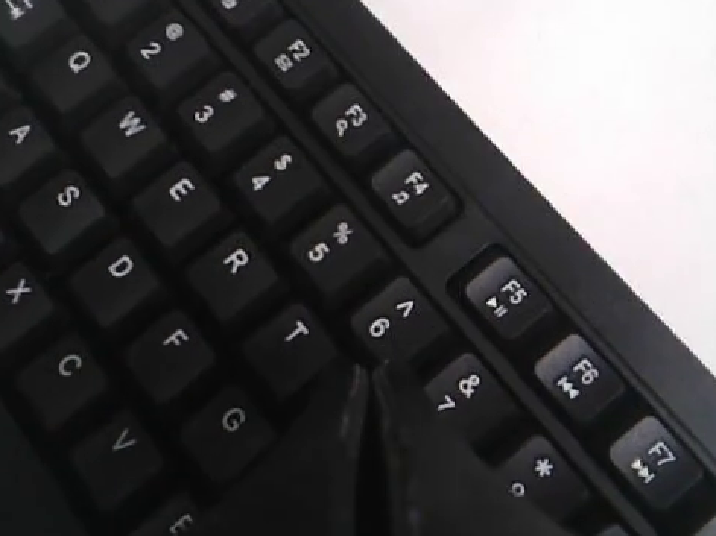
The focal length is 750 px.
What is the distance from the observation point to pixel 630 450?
13.4 centimetres

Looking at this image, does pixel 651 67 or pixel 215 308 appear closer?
pixel 215 308

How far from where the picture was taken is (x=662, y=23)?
0.562ft

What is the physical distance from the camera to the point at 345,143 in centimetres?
15.1

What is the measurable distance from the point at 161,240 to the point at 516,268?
7.0 cm

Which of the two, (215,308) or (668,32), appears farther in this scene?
(668,32)

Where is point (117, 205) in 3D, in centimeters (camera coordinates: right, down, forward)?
(-5.0, -1.3, 15.5)

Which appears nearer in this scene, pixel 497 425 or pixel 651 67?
pixel 497 425

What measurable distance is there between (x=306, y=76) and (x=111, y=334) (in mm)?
65

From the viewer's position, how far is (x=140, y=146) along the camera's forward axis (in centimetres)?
15.5

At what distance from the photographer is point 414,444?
0.089 m

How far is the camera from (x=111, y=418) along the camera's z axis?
0.146 m

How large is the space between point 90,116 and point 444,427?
0.349 ft

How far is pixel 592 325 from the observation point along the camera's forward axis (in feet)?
0.465

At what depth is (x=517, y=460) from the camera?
0.136 meters

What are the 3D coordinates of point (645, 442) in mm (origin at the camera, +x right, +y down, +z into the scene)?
(51, 31, 135)

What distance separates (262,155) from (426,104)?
0.116ft

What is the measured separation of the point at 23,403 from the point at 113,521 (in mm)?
30

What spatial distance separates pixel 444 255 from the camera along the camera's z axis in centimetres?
14.7

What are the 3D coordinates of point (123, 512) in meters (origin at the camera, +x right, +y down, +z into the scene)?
(-0.044, 0.046, 0.142)

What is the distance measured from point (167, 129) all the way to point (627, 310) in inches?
3.91
